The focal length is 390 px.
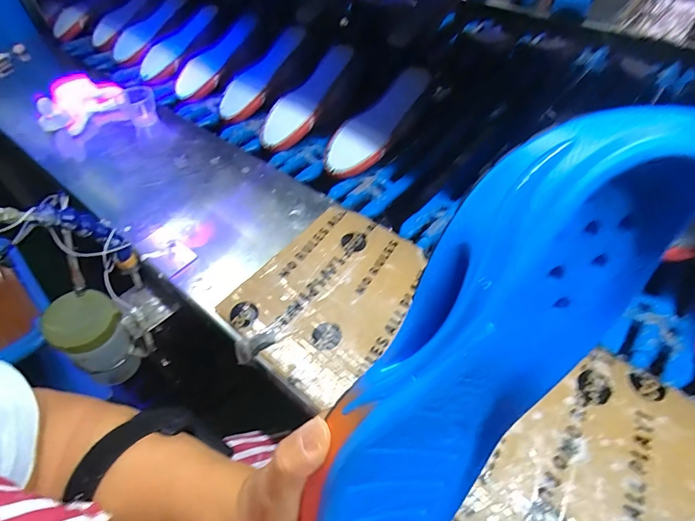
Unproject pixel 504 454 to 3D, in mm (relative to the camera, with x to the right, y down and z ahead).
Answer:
(141, 173, 352)

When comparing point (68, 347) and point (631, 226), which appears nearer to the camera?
point (631, 226)

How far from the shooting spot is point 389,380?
176 mm

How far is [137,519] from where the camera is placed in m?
0.23

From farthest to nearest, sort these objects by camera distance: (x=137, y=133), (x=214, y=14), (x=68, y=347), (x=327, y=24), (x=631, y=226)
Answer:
(x=327, y=24)
(x=214, y=14)
(x=137, y=133)
(x=68, y=347)
(x=631, y=226)

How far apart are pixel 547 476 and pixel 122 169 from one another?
0.72 m

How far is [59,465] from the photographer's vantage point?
0.848 feet

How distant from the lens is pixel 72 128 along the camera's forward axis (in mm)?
707

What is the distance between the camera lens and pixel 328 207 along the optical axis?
1.874ft

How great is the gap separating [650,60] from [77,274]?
1.16 metres

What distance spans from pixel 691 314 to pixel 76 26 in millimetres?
1454

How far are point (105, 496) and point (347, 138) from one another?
0.59 m

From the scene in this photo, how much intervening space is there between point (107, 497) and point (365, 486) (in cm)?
16.3

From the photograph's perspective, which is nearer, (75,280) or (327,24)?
(75,280)

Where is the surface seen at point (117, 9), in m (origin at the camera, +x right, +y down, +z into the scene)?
(-0.576, -0.627, 0.983)

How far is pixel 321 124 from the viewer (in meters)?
0.75

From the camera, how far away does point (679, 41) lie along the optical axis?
863 millimetres

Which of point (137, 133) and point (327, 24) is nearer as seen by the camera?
point (137, 133)

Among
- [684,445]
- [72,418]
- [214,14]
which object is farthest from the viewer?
[214,14]

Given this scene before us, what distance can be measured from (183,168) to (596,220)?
62.1cm

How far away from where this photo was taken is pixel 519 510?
0.32 meters

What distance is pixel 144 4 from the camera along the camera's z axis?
3.391 ft

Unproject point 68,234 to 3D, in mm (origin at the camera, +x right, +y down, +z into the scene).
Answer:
(-327, -31, 461)
